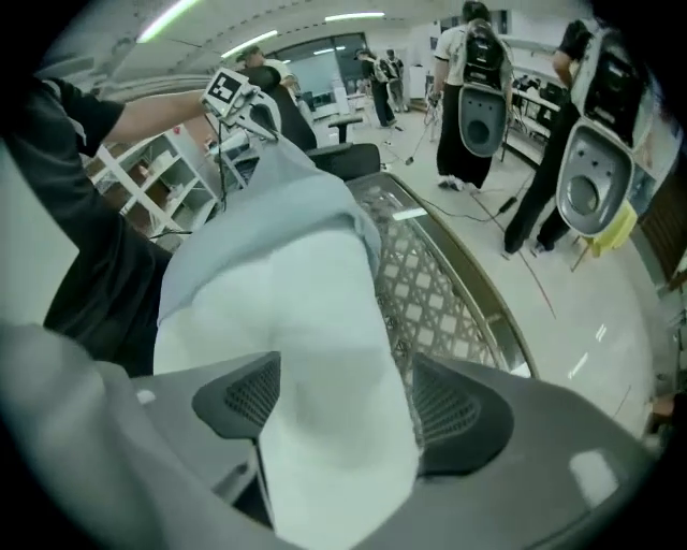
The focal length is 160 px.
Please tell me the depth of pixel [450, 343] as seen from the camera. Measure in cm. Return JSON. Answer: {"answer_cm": 20.5}
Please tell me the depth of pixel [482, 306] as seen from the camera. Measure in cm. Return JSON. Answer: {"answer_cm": 21.4}
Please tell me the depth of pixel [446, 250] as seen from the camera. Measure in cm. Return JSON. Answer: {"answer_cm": 27.7}
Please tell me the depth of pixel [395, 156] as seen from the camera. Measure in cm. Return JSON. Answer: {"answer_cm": 170.9}
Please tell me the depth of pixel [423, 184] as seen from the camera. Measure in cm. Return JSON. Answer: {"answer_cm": 137.2}
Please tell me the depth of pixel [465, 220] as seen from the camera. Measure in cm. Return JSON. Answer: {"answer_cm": 107.9}
